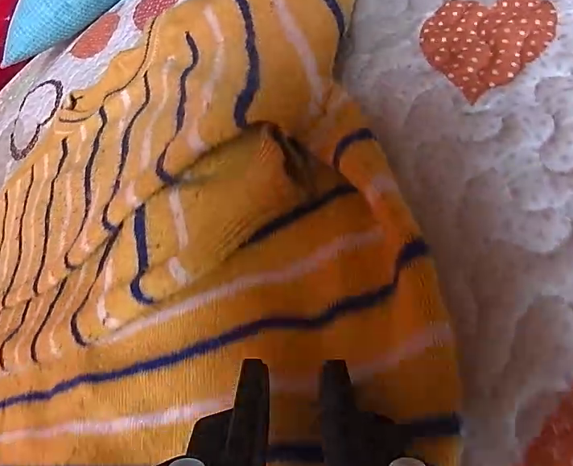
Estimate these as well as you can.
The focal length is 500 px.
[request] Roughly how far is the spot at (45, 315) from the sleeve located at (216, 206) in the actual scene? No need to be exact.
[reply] Around 12 centimetres.
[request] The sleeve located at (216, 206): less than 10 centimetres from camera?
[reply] no
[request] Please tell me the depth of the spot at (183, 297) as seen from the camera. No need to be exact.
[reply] It's about 18 centimetres away.
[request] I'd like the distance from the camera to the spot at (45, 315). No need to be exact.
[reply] I'd estimate 23 centimetres.
